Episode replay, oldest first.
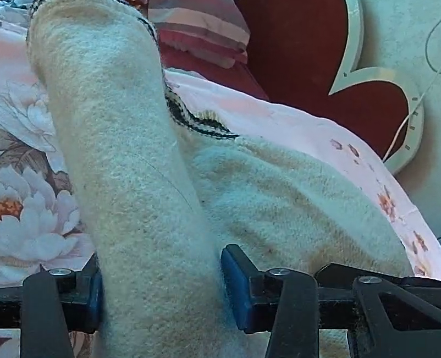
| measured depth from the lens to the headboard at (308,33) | 1528 millimetres |
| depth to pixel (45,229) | 233 millimetres |
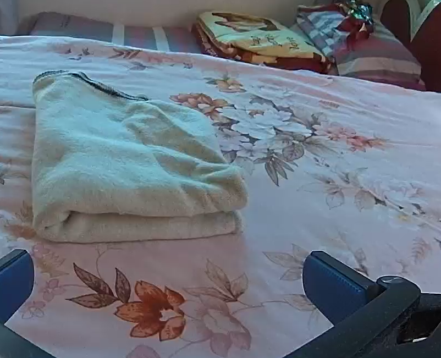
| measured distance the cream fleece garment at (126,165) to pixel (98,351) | 167 millimetres |
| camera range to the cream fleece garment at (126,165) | 355 millimetres |
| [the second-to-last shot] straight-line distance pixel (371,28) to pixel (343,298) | 1575 millimetres |
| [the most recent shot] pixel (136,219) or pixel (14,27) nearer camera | pixel (136,219) |
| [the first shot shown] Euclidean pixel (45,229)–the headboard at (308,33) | 1500 millimetres |
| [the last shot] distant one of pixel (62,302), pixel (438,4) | pixel (438,4) |
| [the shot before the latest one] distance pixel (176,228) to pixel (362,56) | 1523 millimetres |
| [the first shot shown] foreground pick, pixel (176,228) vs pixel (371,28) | pixel (176,228) |
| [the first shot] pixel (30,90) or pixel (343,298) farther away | pixel (30,90) |
